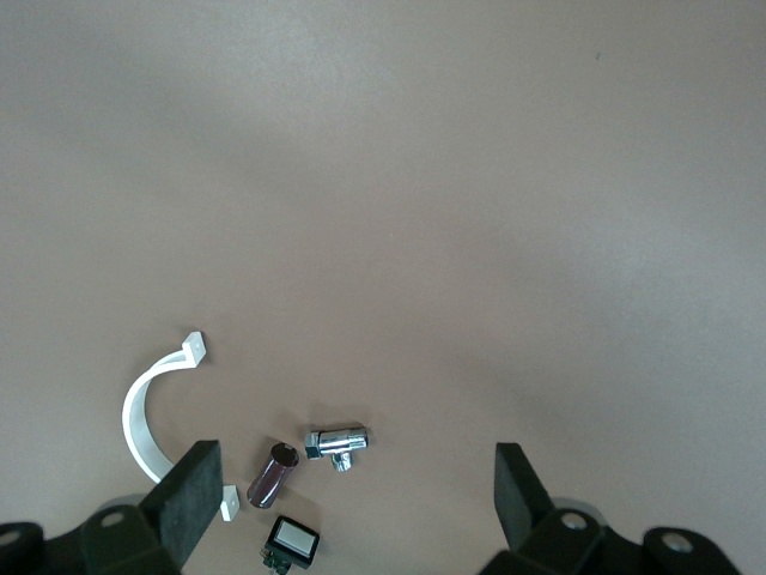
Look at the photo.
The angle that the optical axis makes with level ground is 72°.
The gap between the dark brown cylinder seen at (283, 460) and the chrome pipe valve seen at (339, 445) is 1.7 centimetres.
